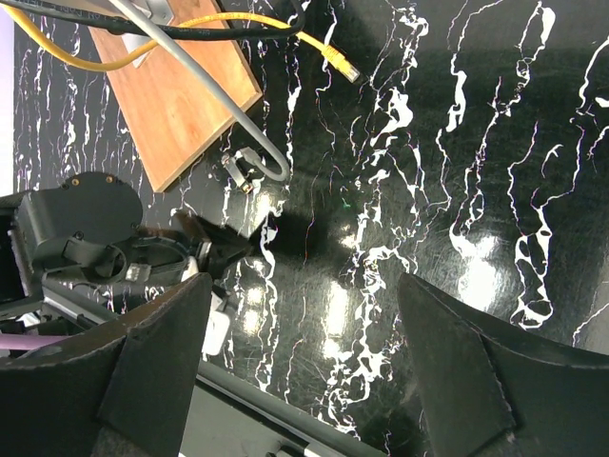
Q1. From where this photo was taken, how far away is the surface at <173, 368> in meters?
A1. The surface at <173, 368> lies at roughly 0.108 metres from the camera.

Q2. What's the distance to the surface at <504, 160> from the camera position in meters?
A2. The surface at <504, 160> is at a depth of 0.315 metres.

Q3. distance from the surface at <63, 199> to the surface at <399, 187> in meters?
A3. The vector from the surface at <63, 199> to the surface at <399, 187> has a length of 0.280 metres.

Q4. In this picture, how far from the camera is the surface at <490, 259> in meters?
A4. Seen from the camera, the surface at <490, 259> lies at a depth of 0.325 metres.

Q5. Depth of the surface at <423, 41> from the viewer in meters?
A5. Looking through the camera, the surface at <423, 41> is about 0.342 metres away.

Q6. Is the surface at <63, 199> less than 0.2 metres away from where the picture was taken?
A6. No.

